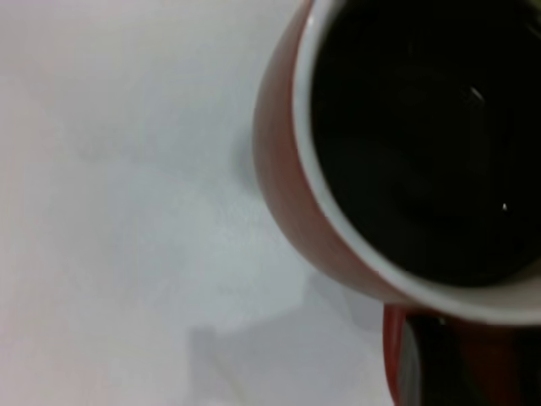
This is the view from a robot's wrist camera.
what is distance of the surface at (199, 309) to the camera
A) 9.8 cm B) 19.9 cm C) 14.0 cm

B

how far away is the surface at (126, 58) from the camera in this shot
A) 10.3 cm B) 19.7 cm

B

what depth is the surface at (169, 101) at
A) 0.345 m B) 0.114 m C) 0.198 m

C

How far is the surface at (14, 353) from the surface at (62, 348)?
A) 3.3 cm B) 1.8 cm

B

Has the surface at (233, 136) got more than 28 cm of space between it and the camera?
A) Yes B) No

B

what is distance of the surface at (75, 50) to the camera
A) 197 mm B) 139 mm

A

